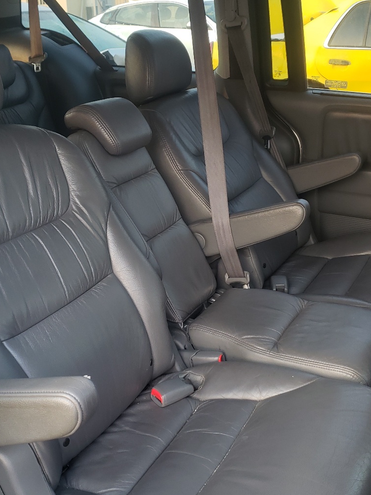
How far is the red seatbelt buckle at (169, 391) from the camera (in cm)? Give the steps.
Edges: (151, 399), (189, 381)
Real span ≈ 8.4 cm
Span in the image = √((189 - 151)² + (399 - 381)²) = 42 px
Focal length ≈ 590 px
Distance from the camera = focal length × real span / span in the image = 590 × 8.4 / 42 = 118.0 cm
